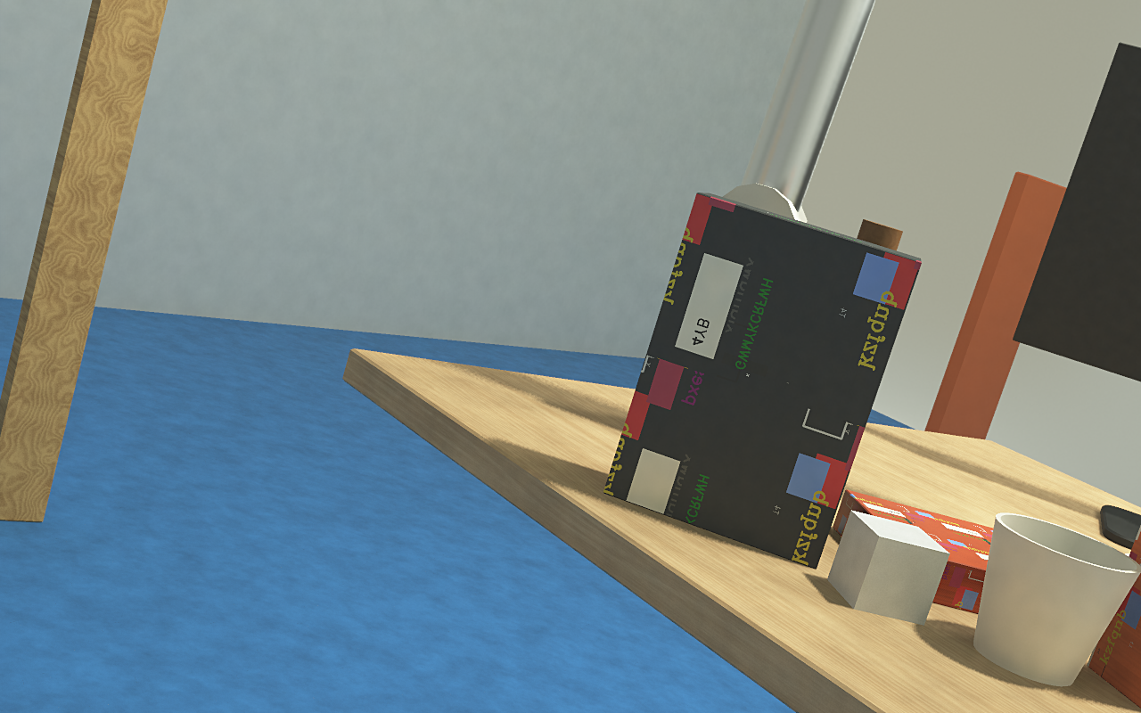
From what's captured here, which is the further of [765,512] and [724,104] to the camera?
[724,104]

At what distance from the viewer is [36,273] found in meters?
2.32

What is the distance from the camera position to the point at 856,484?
4.119ft

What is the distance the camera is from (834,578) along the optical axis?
916mm

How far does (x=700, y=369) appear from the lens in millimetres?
947

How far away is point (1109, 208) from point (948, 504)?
356 mm

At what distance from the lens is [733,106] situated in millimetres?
6002

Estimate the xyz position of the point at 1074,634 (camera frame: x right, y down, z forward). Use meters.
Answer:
(0.301, 0.166, 0.834)

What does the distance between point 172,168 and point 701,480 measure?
349.6cm

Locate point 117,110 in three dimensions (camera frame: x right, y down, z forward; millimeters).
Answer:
(-750, -406, 2310)

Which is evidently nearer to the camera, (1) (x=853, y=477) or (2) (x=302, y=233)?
(1) (x=853, y=477)

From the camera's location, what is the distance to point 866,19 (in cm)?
112.7

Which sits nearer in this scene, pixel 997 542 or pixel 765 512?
pixel 997 542

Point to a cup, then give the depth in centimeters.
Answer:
(1047, 598), 83.0 centimeters

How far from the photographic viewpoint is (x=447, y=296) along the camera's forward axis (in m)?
5.14

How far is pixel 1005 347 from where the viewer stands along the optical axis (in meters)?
3.60

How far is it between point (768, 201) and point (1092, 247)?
454 mm

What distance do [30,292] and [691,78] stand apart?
12.537ft
